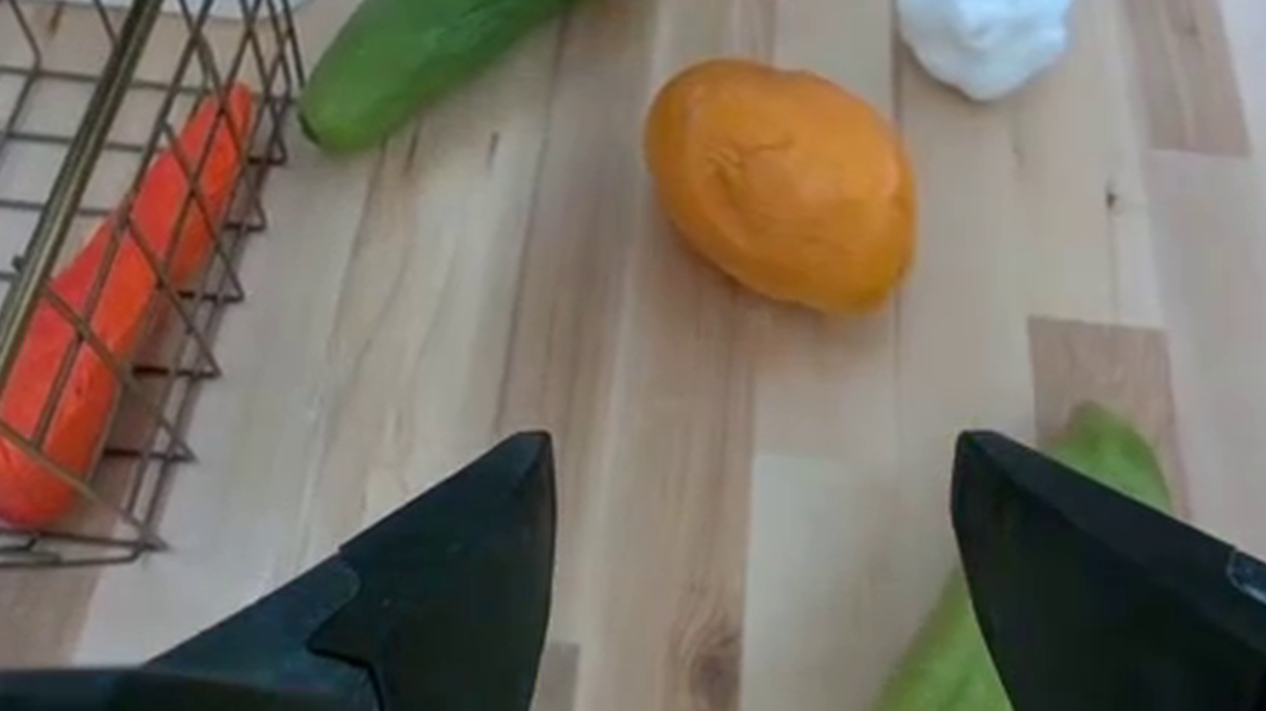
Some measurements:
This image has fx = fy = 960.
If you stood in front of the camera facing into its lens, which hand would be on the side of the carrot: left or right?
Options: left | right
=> right
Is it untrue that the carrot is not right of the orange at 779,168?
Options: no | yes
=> no
